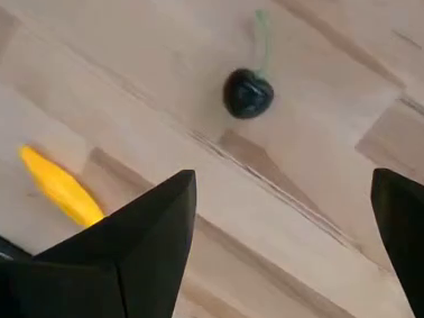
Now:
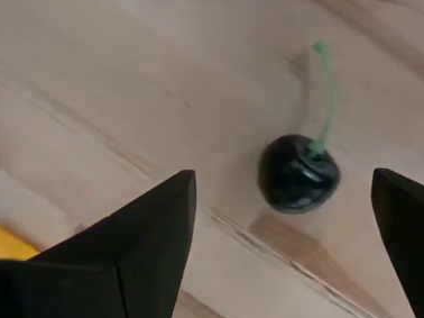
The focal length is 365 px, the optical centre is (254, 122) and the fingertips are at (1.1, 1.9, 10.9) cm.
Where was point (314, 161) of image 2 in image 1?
[257, 82]
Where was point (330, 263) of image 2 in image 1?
[272, 165]
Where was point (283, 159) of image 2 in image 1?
[237, 79]
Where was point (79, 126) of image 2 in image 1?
[100, 71]
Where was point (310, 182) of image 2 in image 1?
[255, 94]
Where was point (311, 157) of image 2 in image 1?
[255, 79]
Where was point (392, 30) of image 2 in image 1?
[302, 5]
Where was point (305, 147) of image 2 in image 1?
[252, 74]
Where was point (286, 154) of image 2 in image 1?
[239, 77]
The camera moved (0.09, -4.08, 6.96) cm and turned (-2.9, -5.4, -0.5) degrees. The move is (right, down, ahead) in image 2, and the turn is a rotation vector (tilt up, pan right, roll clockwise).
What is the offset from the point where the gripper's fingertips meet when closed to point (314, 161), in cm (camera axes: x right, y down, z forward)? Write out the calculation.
In image 1: (257, 82)
Lens distortion: small
Corrected for the turn = (257, 82) rotated by (2.9, 5.4, 0.5) degrees = (292, 63)
Parallax in y = 63 - 161 = -98 px
Pixels from centre = 63 - 122 = -59 px
Depth = (focal length * move down - pixels from centre * move ahead) / parallax = (365 * (-4.08) - (-59) * 6.96) / (-98) = (-1489.2 - (-410.64)) / (-98) = -1078.56 / (-98) = 11.0 cm
Right of the camera = (x - centre x) * depth / focal length = (314 - 254) * 11.0 / 365 = 1.8 cm
Down from the camera = (y - centre y) * depth / focal length = (161 - 122) * 11.0 / 365 = 1.2 cm
Offset = (right, down, depth) - fingertips = (1.8, 1.2, 11.0) - (1.1, 1.9, 10.9) = (0.7, -0.7, 0.1) cm
Between the fingers? yes
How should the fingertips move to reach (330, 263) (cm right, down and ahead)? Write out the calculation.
In image 1: (272, 165)
Lens distortion: small
Corrected for the turn = (272, 165) rotated by (2.9, 5.4, 0.5) degrees = (306, 147)
Parallax in y = 147 - 263 = -116 px
Pixels from centre = 147 - 122 = 25 px
Depth = (focal length * move down - pixels from centre * move ahead) / parallax = (365 * (-4.08) - 25 * 6.96) / (-116) = (-1489.2 - 174) / (-116) = -1663.2 / (-116) = 14.3 cm
Right of the camera = (x - centre x) * depth / focal length = (330 - 254) * 14.3 / 365 = 3.0 cm
Down from the camera = (y - centre y) * depth / focal length = (263 - 122) * 14.3 / 365 = 5.5 cm
Offset = (right, down, depth) - fingertips = (3.0, 5.5, 14.3) - (1.1, 1.9, 10.9) = (1.9, 3.6, 3.4) cm
Between the fingers? no
